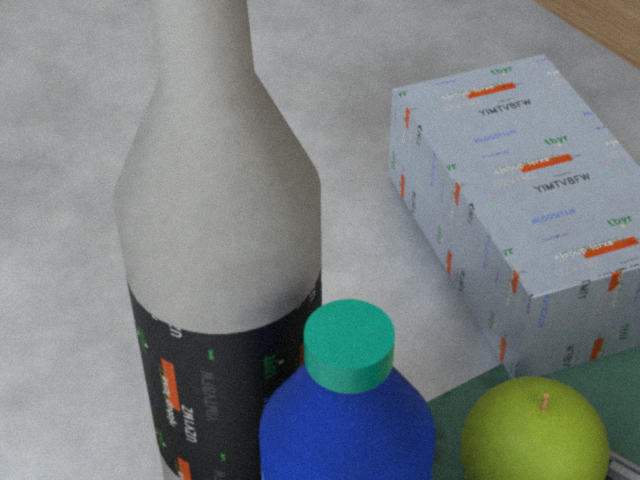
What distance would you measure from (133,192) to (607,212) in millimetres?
279

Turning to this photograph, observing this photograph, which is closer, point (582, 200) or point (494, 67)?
point (582, 200)

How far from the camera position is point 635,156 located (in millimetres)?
705

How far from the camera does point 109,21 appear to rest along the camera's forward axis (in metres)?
0.811

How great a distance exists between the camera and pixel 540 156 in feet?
1.976

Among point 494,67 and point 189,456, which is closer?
point 189,456

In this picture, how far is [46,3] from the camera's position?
0.827 meters

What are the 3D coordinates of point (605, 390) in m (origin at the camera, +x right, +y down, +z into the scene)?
(0.147, 0.077, 0.576)

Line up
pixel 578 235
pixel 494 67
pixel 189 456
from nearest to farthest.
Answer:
pixel 189 456 → pixel 578 235 → pixel 494 67

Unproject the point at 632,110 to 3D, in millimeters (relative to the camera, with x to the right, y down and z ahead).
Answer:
(205, -85, 737)

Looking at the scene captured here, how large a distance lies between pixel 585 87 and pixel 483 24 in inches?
3.77

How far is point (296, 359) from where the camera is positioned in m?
0.439

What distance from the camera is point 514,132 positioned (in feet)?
2.022

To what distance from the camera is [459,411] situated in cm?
56.7

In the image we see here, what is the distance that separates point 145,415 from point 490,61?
0.362 meters

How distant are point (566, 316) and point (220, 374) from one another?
0.204 metres

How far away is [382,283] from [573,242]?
11.9 centimetres

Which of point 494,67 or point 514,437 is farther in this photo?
point 494,67

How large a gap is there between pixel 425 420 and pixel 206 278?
0.094 metres

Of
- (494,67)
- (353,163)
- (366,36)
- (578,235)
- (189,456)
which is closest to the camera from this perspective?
(189,456)

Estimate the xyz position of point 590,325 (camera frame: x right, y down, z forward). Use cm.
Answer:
(13.6, 4.3, 56.6)

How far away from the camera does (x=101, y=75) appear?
0.766 m

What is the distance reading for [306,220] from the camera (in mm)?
397
